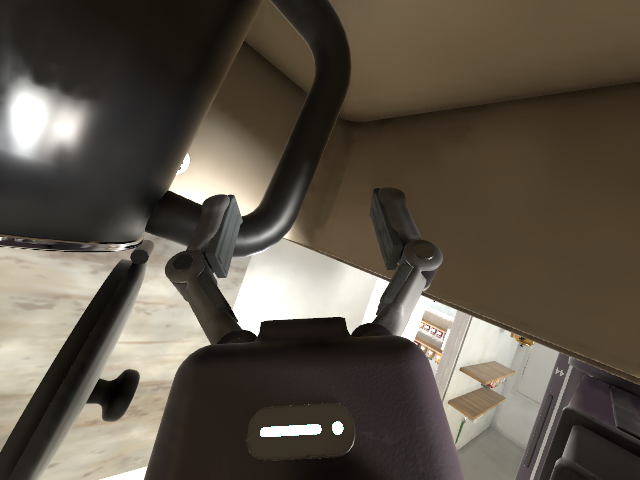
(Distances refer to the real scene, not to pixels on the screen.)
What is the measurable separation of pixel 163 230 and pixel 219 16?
0.094m

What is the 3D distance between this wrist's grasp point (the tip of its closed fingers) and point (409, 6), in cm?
16.4

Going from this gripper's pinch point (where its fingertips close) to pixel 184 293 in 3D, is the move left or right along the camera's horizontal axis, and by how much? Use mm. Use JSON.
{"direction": "left", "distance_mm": 39}

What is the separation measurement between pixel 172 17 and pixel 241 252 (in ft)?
0.331

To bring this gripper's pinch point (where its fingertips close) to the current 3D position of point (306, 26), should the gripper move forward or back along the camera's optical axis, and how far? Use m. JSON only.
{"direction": "forward", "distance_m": 0.031}

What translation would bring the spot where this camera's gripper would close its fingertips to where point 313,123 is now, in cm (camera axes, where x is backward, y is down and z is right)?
(-3.6, -5.4, 0.3)

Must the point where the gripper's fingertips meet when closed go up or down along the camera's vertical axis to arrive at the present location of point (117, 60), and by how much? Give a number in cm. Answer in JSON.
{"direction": "up", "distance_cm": 4.1}

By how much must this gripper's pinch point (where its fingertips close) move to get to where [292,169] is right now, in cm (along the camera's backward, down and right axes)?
(-3.4, -2.7, -0.9)

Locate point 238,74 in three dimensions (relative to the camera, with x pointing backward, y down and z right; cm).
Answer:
(-27.3, -16.9, -8.3)

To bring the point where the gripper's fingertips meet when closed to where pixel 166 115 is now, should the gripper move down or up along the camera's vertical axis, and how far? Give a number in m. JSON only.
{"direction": "up", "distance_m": 0.034}

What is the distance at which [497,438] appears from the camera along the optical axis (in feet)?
11.931

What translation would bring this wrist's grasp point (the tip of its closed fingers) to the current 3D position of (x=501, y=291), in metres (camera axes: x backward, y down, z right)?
(-0.076, 0.051, 0.139)

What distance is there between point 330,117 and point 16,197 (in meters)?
0.138

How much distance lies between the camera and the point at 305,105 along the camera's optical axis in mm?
159

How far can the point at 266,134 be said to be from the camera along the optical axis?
12.05 inches

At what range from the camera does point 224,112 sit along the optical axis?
0.273m

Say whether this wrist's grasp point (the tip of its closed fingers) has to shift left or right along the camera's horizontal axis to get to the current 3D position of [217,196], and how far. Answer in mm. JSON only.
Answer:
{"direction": "left", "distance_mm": 37}

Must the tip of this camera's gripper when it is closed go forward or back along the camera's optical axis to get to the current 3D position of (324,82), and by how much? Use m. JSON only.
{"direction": "forward", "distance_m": 0.037}

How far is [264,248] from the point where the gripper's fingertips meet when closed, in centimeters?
4.8

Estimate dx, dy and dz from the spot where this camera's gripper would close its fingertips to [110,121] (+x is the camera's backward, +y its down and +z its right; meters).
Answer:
(0.034, -0.024, -0.060)
